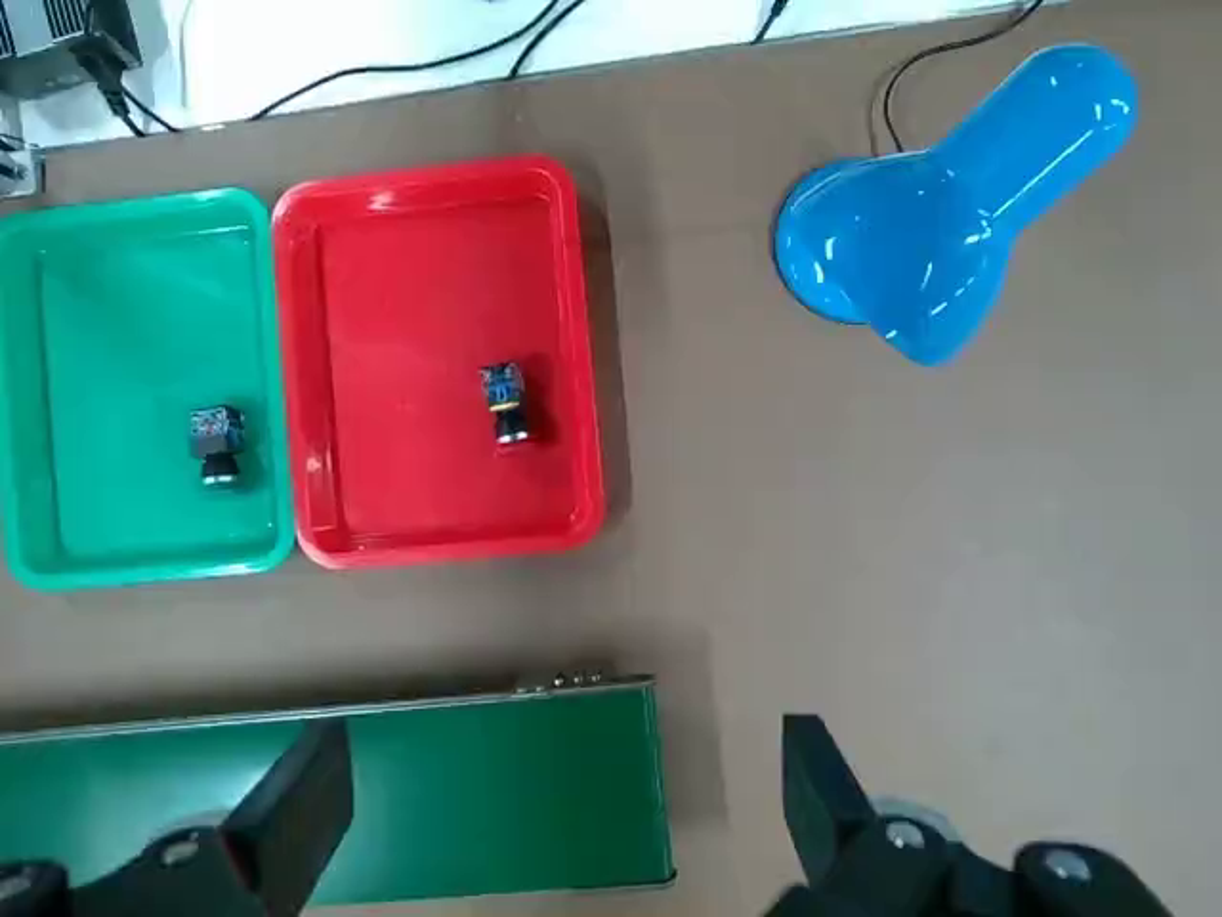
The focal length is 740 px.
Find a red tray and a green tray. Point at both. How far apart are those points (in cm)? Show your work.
Red tray: at (443, 363), depth ~ 65.0 cm
Green tray: at (140, 383), depth ~ 66.6 cm
Offset across the image ~ 28.1 cm
Depth offset = 66.6 - 65.0 = 1.6 cm
Straight-line distance = sqrt(offset across the image**2 + depth offset**2) = sqrt(28.1**2 + 1.6**2) = 28.1 cm
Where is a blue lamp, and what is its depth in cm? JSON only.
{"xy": [955, 203], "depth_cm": 31.9}
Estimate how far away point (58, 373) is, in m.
0.670
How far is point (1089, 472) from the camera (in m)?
0.619
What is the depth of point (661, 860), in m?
0.568
